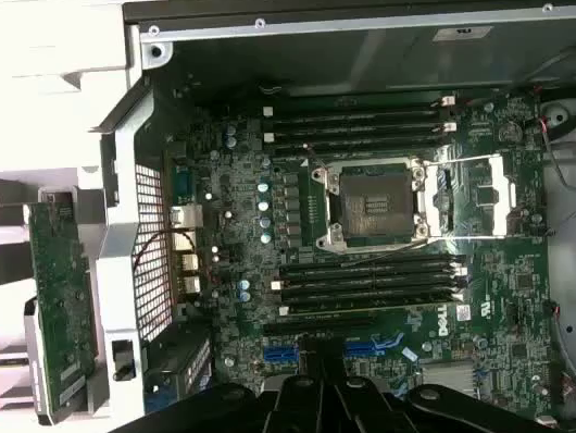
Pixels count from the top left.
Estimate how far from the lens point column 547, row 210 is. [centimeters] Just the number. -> 35.3
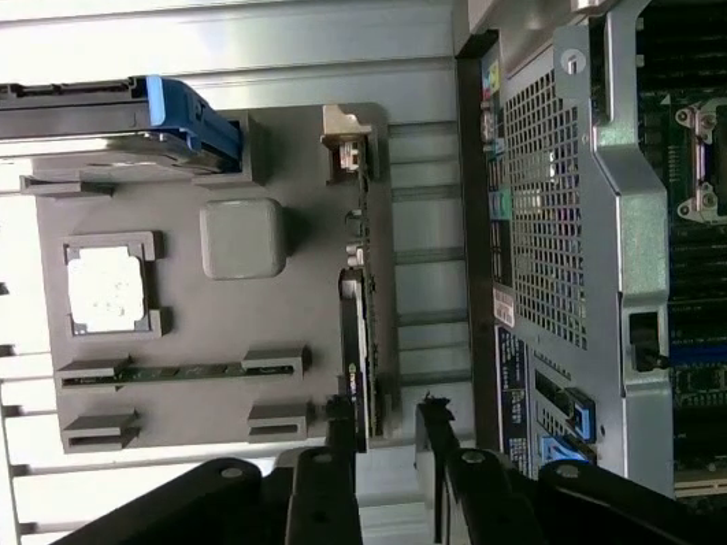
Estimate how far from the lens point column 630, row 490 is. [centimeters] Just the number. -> 9.6
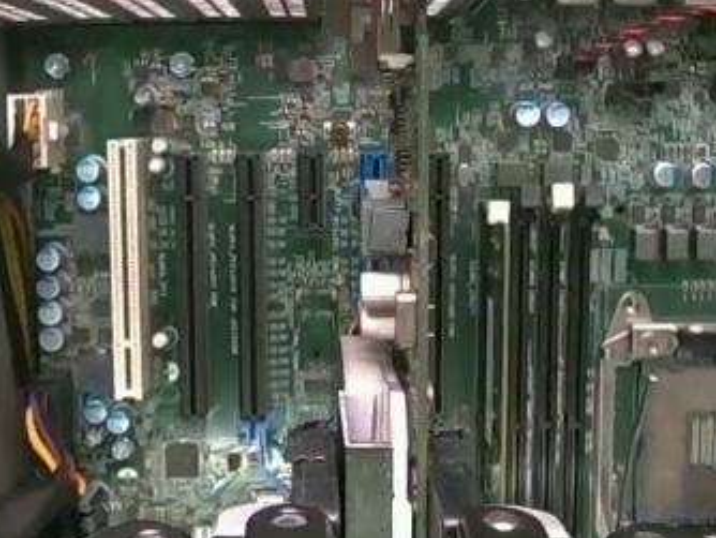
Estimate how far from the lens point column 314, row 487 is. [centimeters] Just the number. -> 12.8
